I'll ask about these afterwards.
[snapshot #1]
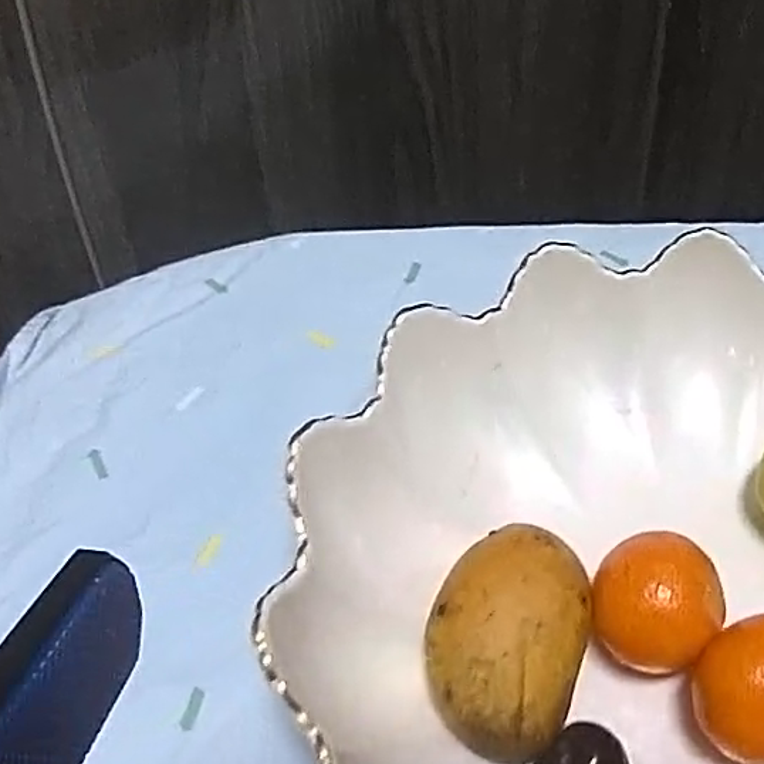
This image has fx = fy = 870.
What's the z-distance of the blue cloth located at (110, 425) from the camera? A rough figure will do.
34 centimetres.
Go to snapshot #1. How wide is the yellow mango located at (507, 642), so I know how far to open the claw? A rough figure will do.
5 centimetres.
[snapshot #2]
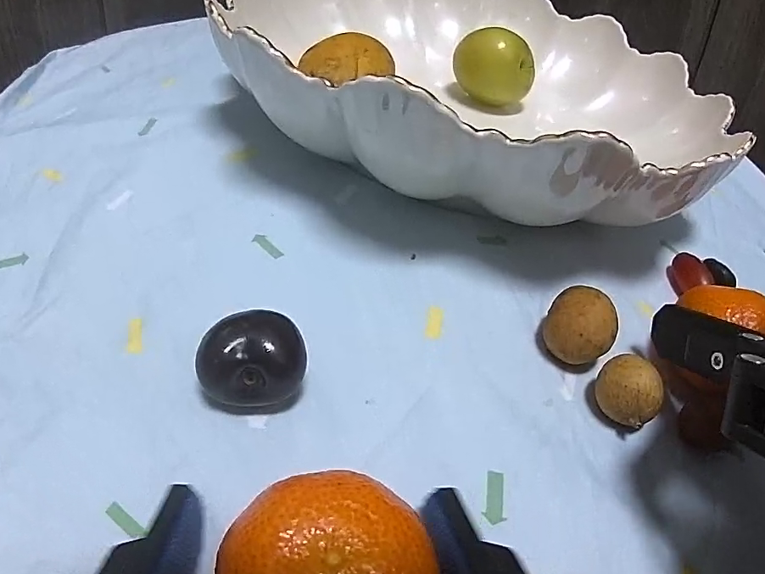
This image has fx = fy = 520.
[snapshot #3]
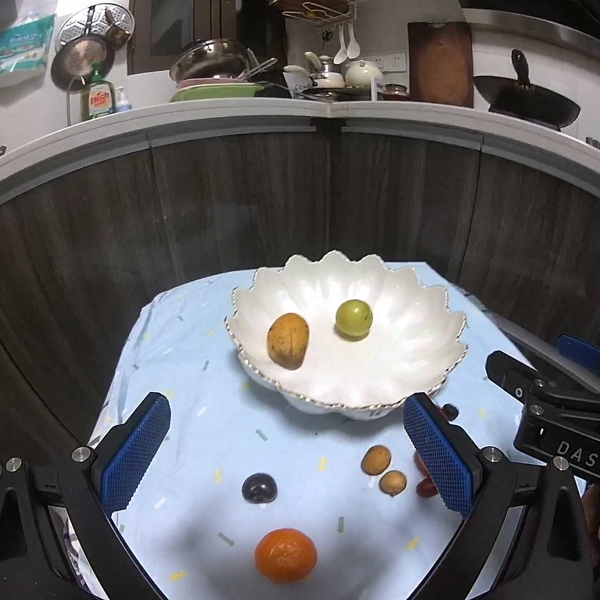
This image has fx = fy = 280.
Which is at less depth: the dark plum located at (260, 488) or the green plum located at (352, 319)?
The dark plum.
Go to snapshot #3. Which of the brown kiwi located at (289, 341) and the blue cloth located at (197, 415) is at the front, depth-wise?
The blue cloth.
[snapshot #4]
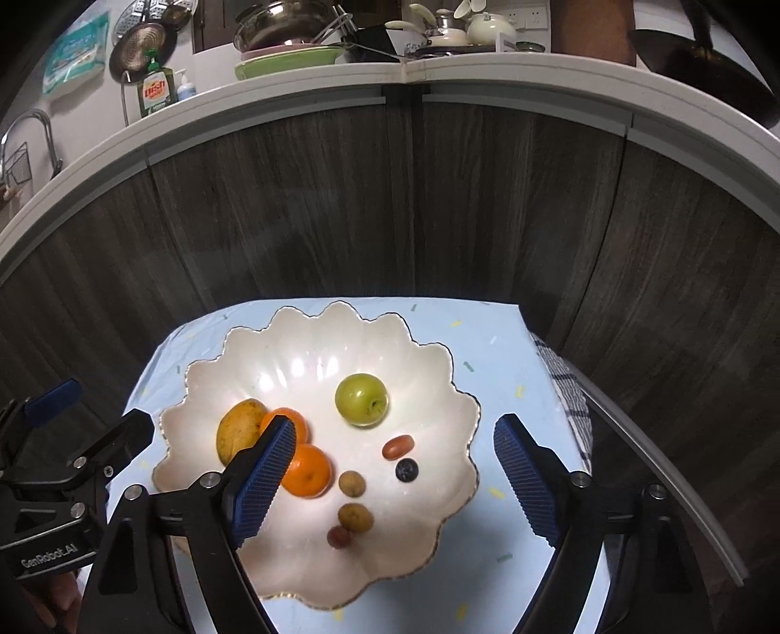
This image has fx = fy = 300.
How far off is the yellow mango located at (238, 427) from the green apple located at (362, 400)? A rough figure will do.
12 centimetres.
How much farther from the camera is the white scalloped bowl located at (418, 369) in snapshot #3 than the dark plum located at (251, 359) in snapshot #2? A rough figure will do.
17 centimetres.
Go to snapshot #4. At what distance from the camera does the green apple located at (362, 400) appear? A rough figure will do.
26 centimetres.
